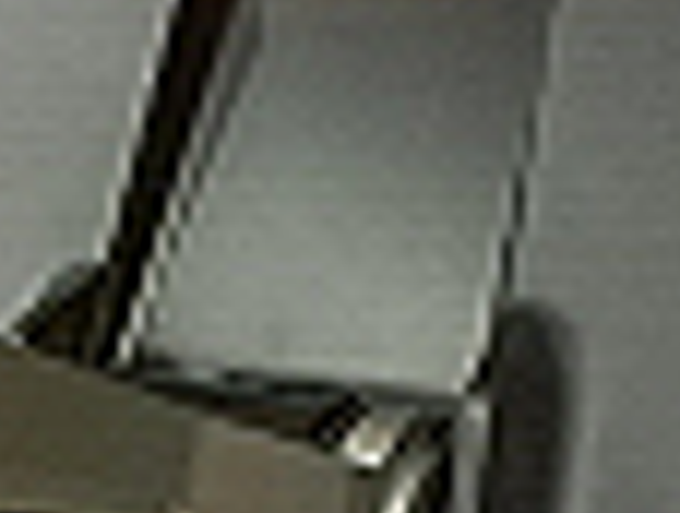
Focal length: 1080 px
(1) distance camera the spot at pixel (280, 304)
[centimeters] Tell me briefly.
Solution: It's roughly 49.3 centimetres from the lens.
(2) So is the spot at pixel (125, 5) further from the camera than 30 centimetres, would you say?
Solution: Yes
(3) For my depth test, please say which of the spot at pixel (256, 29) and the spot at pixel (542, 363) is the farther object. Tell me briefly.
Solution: The more distant is the spot at pixel (256, 29).
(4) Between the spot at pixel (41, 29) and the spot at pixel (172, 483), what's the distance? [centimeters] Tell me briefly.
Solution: Approximately 35.5 centimetres.
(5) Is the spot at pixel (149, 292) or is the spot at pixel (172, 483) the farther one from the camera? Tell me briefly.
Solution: I'd go with the spot at pixel (149, 292).
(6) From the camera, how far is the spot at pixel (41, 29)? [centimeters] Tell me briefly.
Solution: The depth is 56.0 centimetres.
